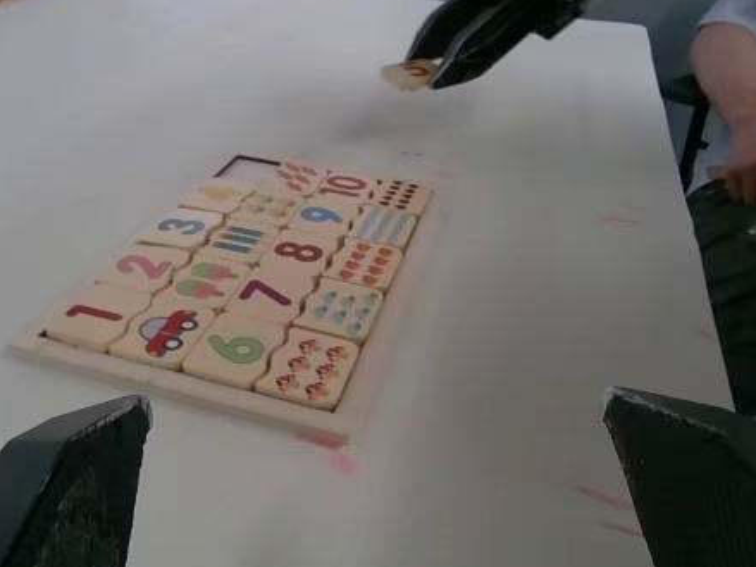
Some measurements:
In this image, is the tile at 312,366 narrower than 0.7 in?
No.
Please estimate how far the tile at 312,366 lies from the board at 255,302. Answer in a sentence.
That's roughly 1.7 in.
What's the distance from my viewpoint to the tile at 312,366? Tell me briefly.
Roughly 9.5 in.
